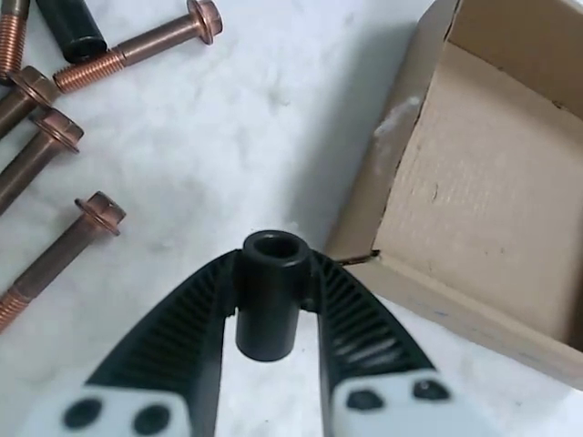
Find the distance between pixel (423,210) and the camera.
Estimated at 195 mm.
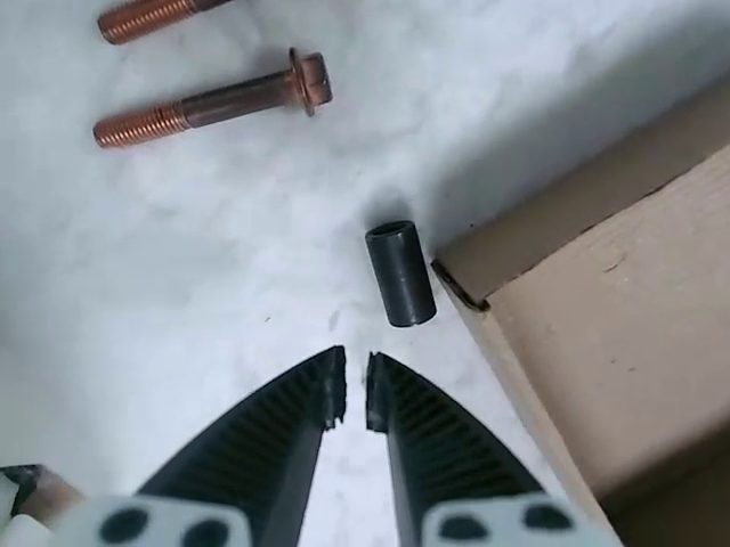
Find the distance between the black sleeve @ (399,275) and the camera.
Estimated at 170 mm.
